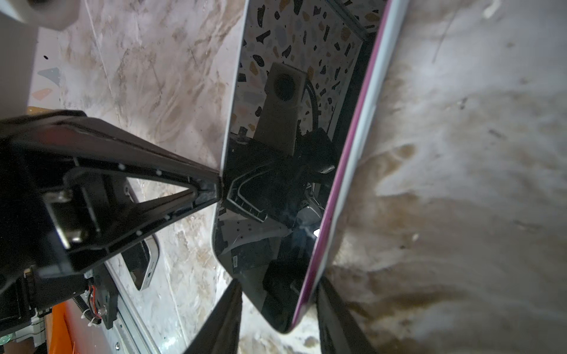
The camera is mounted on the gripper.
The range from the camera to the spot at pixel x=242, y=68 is eleven centimetres.
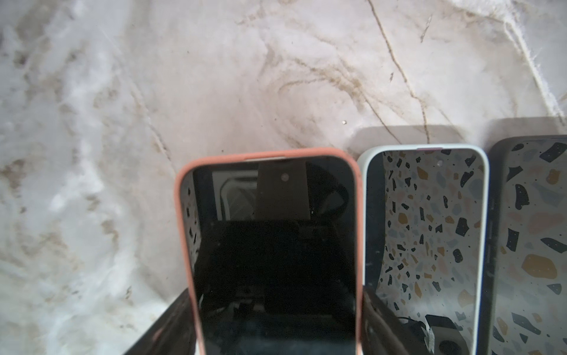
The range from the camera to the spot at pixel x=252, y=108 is ten centimetres.
